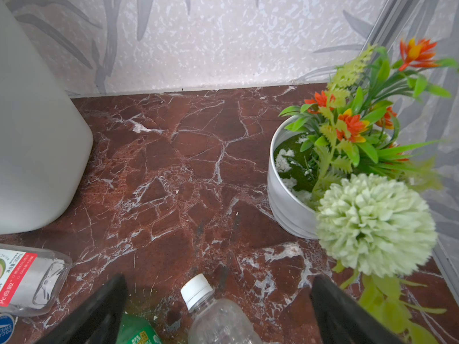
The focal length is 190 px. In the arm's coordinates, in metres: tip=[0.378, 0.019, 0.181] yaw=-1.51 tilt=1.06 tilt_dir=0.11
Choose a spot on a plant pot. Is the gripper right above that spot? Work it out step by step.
Plant pot: pixel (295, 215)
Spot straight below the gripper: (224, 299)
Error right in the image: about 0.075 m
Error up in the image: about 0.065 m
Image right, in the arm's axes = (cos(yaw), sin(yaw)) = (cos(-1.51), sin(-1.51)) = (0.061, -0.998)
Image up, in the arm's axes = (-sin(yaw), cos(yaw)) = (0.998, 0.061)
Move = error right * image right + error up * image up = 0.075 * (0.061, -0.998) + 0.065 * (0.998, 0.061) = (0.069, -0.071) m
Goal = tip + move = (0.378, 0.019) + (0.069, -0.071) = (0.447, -0.052) m
Length of the move = sqrt(0.069^2 + (-0.071)^2) = 0.099 m
Lined up (within 0.02 m)? 0.099 >= 0.02, so no
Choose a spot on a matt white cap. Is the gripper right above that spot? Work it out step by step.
Matt white cap: pixel (197, 288)
Spot straight below the gripper: (224, 299)
Error right in the image: about -0.027 m
Error up in the image: about 0.010 m
Image right, in the arm's axes = (cos(yaw), sin(yaw)) = (cos(-1.51), sin(-1.51)) = (0.061, -0.998)
Image up, in the arm's axes = (-sin(yaw), cos(yaw)) = (0.998, 0.061)
Move = error right * image right + error up * image up = -0.027 * (0.061, -0.998) + 0.010 * (0.998, 0.061) = (0.008, 0.028) m
Goal = tip + move = (0.378, 0.019) + (0.008, 0.028) = (0.386, 0.047) m
Length of the move = sqrt(0.008^2 + 0.028^2) = 0.029 m
Lined up (within 0.02 m)? 0.029 >= 0.02, so no
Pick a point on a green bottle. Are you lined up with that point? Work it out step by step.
Green bottle: pixel (136, 332)
Spot straight below the gripper: (224, 299)
Error right in the image: about -0.087 m
Error up in the image: about -0.026 m
Image right, in the arm's axes = (cos(yaw), sin(yaw)) = (cos(-1.51), sin(-1.51)) = (0.061, -0.998)
Image up, in the arm's axes = (-sin(yaw), cos(yaw)) = (0.998, 0.061)
Move = error right * image right + error up * image up = -0.087 * (0.061, -0.998) + (-0.026) * (0.998, 0.061) = (-0.031, 0.085) m
Goal = tip + move = (0.378, 0.019) + (-0.031, 0.085) = (0.347, 0.104) m
Length of the move = sqrt((-0.031)^2 + 0.085^2) = 0.090 m
Lined up (within 0.02 m)? 0.090 >= 0.02, so no
